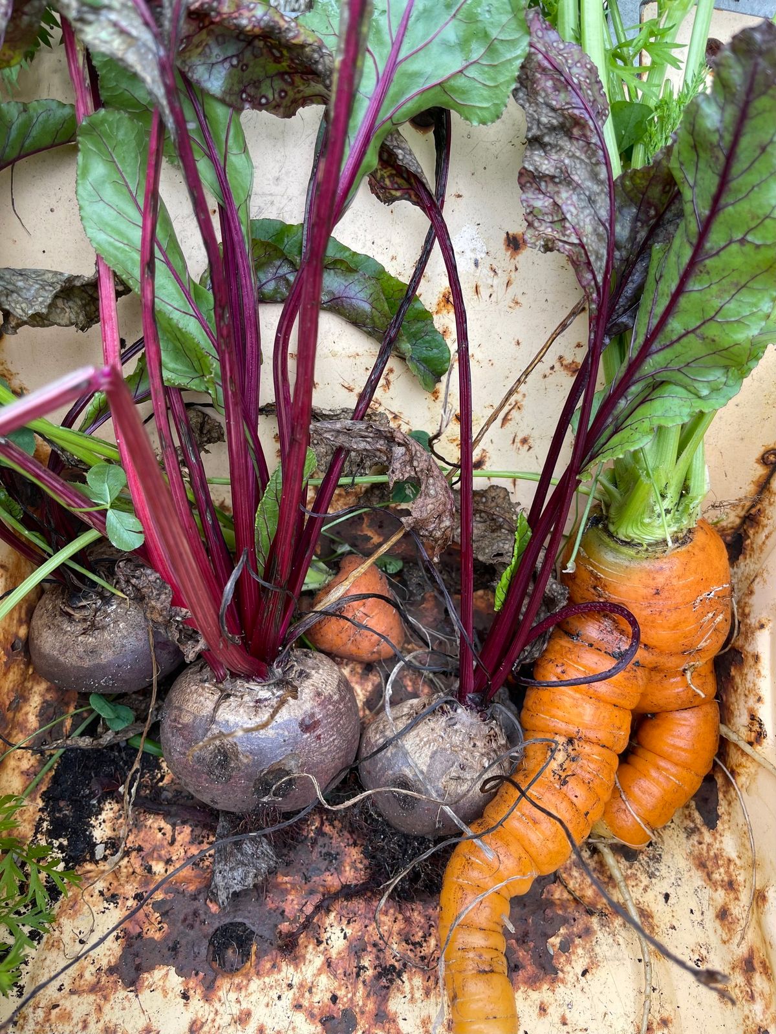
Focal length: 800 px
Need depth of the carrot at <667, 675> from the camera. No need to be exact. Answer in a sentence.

The camera is 318 millimeters from the carrot at <667, 675>.

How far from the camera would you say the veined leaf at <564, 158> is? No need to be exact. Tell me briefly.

Close to 256 millimeters.

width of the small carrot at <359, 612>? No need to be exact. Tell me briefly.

Approximately 36 millimeters.

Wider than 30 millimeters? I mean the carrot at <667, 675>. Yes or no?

Yes

